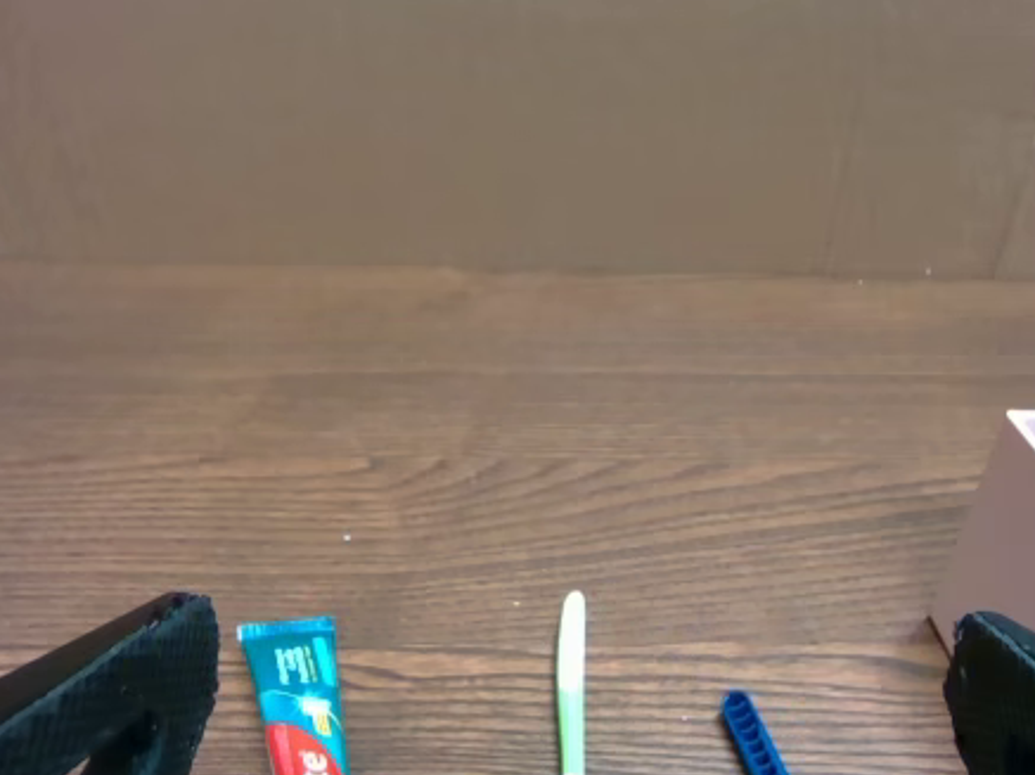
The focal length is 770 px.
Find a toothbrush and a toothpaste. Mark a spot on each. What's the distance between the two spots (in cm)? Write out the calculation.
Toothbrush: pixel (574, 610), depth ≈ 30.4 cm
Toothpaste: pixel (290, 648), depth ≈ 27.9 cm
Difference in the image plane ≈ 10.4 cm
Depth difference = 30.4 - 27.9 = 2.5 cm
Total distance = √(difference in the image plane² + depth difference²) = √(10.4² + 2.5²) = 10.7 cm
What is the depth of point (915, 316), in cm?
56.7
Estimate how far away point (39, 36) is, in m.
0.513
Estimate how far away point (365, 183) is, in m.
0.573
